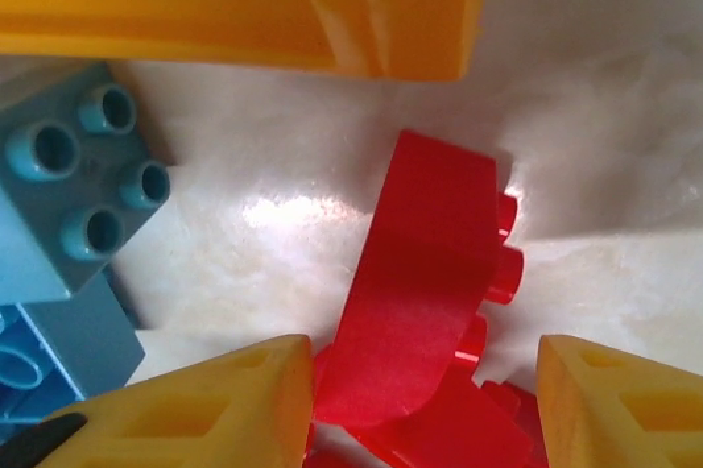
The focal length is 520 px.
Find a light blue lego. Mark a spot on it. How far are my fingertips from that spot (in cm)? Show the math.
Where the fingertips would meet: pixel (425, 359), depth ≈ 9.3 cm
Light blue lego: pixel (83, 183), depth ≈ 8.9 cm
Forward = object depth - fingertip depth = 8.9 - 9.3 = -0.4 cm
Right of the fingertips ≈ -5.9 cm
Down from the fingertips ≈ -3.2 cm
Distance = √(forward² + right² + down²) = √((-0.4)² + (-5.9)² + (-3.2)²) = 6.7 cm
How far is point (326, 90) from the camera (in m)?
0.097
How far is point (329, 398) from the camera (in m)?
0.090
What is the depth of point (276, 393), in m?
0.072
